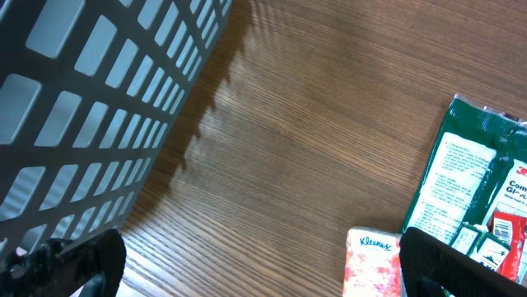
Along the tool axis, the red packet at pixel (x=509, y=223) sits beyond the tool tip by 13.7 cm.
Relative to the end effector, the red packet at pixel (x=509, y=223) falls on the right.
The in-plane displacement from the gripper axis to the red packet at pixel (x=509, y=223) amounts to 24.8 cm to the right and 11.2 cm down.
